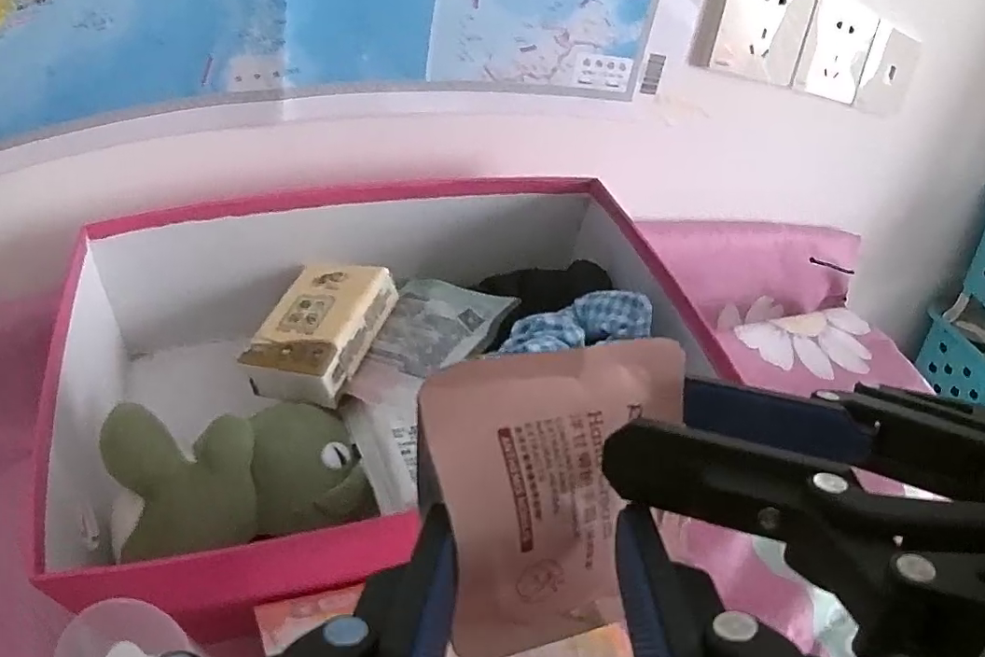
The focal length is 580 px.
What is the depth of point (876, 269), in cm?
59.5
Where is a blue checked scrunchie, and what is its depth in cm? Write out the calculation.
Pixel: (578, 324)
Opposite edges: (511, 330), (652, 309)
Size in pixels = √((652 − 511)² + (330 − 309)²) = 143 px
Physical size ≈ 6.7 cm
Depth = focal length × physical size ÷ size in pixels = 580 × 6.7 ÷ 143 = 27.2 cm
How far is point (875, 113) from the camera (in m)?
0.410
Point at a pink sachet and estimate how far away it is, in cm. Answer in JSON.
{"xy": [532, 482], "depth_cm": 12.1}
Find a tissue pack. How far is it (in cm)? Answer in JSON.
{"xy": [317, 333], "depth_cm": 24.2}
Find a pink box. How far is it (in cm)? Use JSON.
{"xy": [224, 576], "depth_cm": 14.8}
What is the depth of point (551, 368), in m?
0.133
